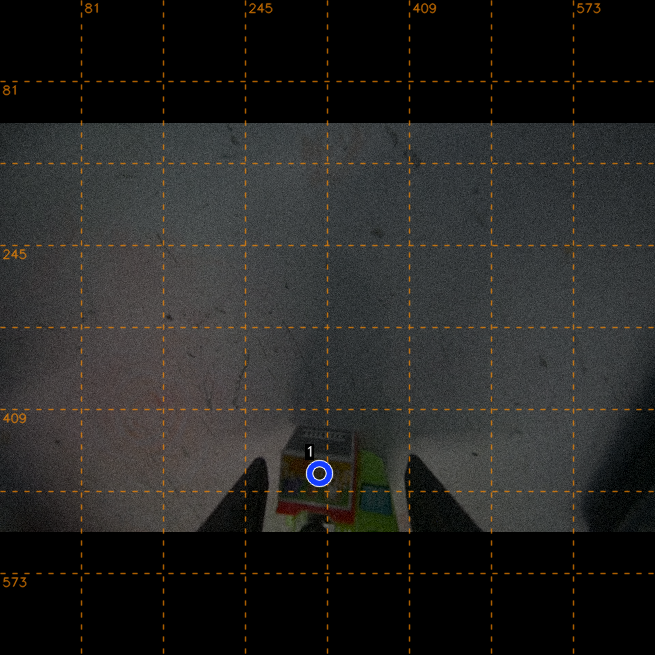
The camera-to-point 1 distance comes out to 8.8 centimetres.
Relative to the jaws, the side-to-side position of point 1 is 0.4 centimetres to the left.
